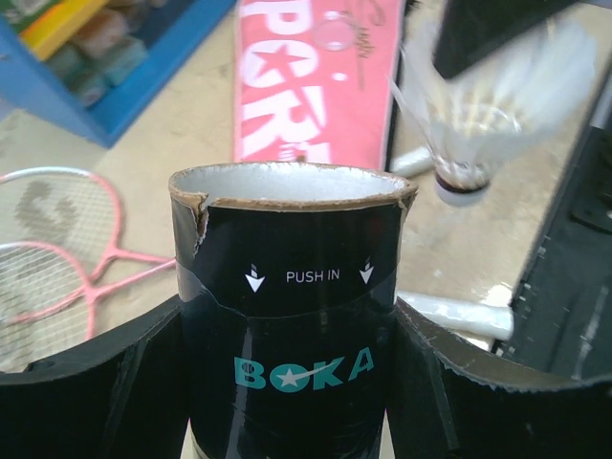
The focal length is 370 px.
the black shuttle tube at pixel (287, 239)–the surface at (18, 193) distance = 539 millimeters
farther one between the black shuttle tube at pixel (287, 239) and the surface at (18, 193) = the surface at (18, 193)
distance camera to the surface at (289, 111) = 438 millimeters
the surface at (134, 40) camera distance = 516 millimeters
